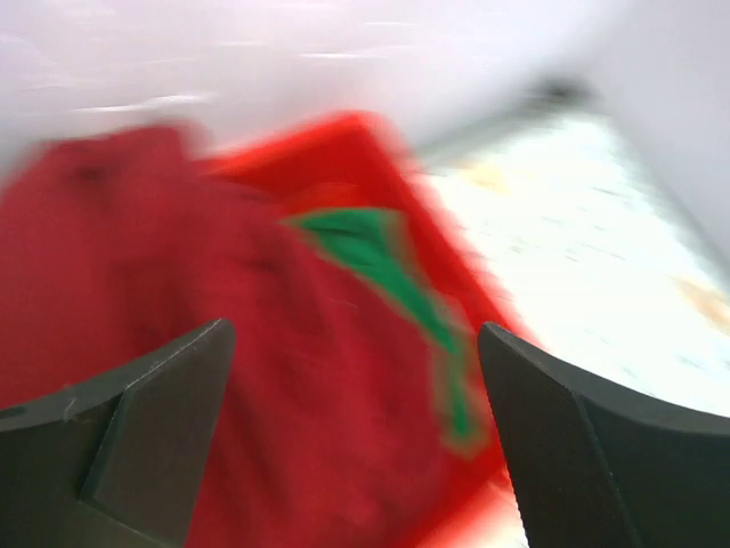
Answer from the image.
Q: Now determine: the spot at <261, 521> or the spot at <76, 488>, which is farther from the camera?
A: the spot at <261, 521>
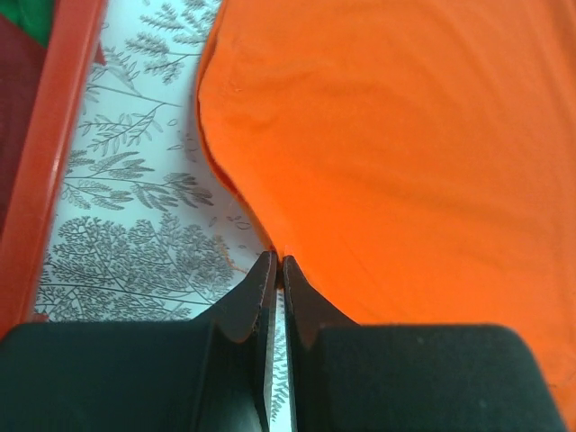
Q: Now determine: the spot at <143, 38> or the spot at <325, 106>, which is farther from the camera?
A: the spot at <325, 106>
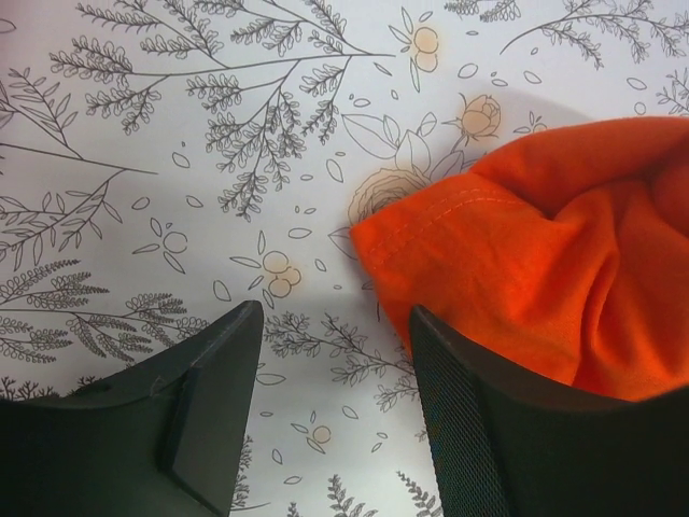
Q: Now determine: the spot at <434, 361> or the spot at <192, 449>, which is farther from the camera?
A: the spot at <434, 361>
